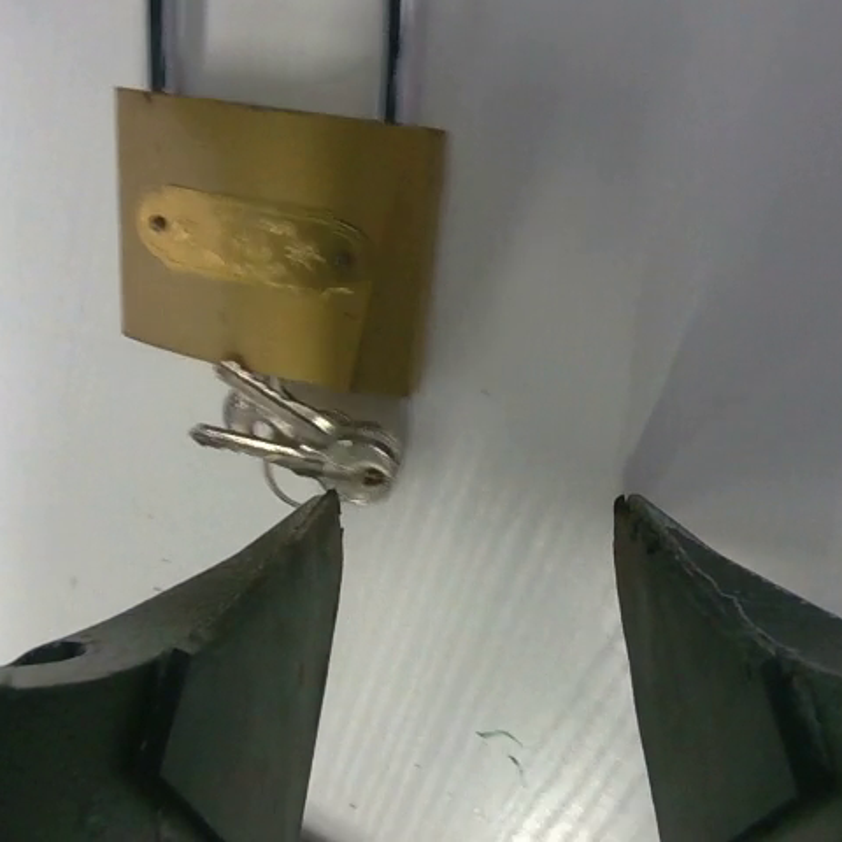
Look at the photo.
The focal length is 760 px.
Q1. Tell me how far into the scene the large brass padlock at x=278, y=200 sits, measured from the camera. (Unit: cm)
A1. It's roughly 13.7 centimeters from the lens.

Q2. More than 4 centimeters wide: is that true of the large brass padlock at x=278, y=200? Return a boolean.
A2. True

